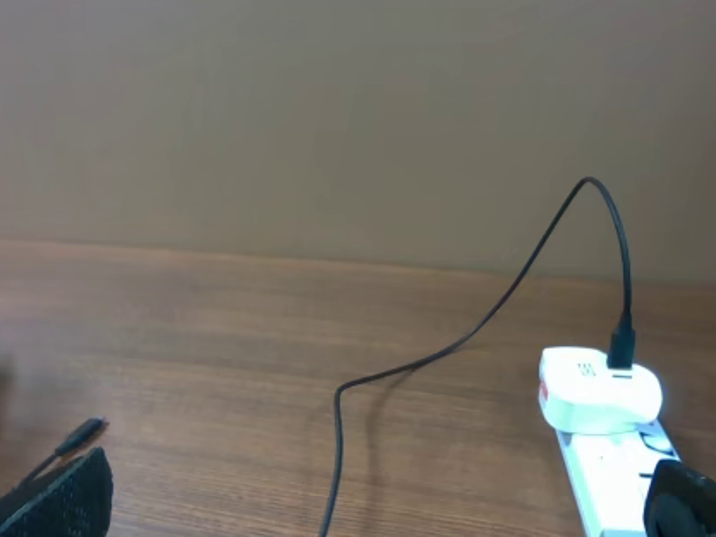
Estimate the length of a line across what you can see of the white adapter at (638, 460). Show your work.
Physical size ≈ 6.5 cm
Edges: (571, 476), (675, 452)
Apparent size = √((675 − 571)² + (476 − 452)²) = 107 px
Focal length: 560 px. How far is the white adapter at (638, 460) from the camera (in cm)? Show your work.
Depth = focal length × physical size / apparent size = 560 × 6.5 / 107 = 34.0 cm
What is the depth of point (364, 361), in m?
0.461
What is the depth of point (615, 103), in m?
0.533
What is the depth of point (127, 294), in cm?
57.0
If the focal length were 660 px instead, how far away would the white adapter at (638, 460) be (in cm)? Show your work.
Depth = focal length × physical size / apparent size = 660 × 6.5 / 107 = 40.1 cm
